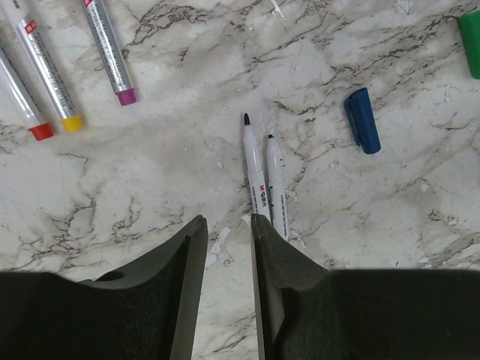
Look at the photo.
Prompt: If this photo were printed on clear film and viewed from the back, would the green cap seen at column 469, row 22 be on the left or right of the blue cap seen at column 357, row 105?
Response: Left.

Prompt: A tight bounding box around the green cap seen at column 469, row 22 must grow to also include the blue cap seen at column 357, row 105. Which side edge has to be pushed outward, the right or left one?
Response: Left.

